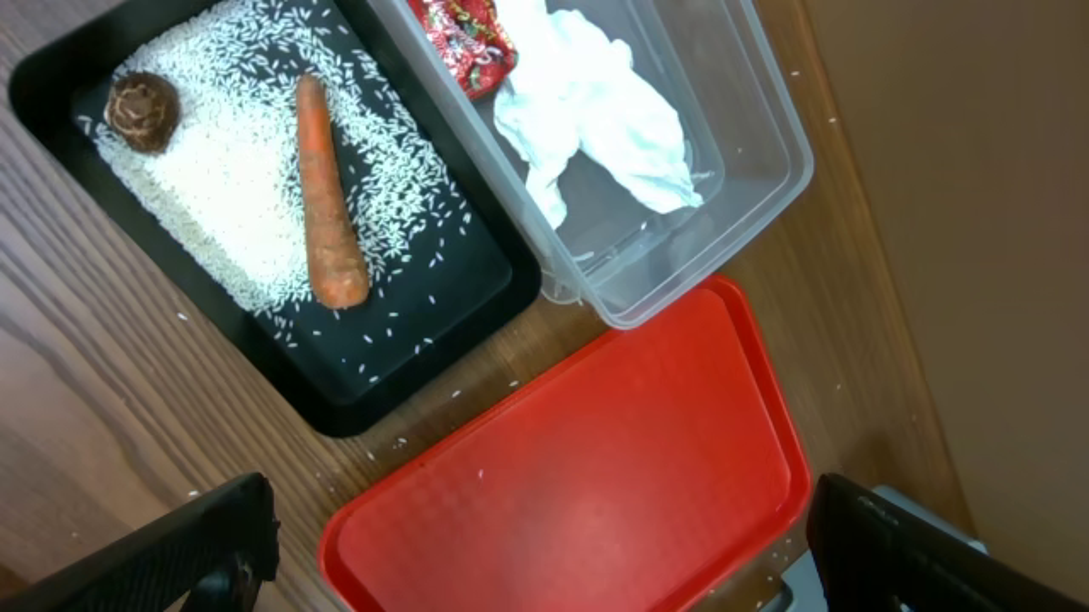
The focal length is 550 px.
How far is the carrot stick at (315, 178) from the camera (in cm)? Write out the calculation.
Actual size ≈ 13.2 cm
Edges: (296, 98), (346, 306)
Size in the image = √((346 − 296)² + (306 − 98)²) = 214 px
Distance = focal length × actual size / size in the image = 550 × 13.2 / 214 = 33.9 cm
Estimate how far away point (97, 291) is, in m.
0.334
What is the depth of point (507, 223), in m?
0.403
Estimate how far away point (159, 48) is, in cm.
31.8
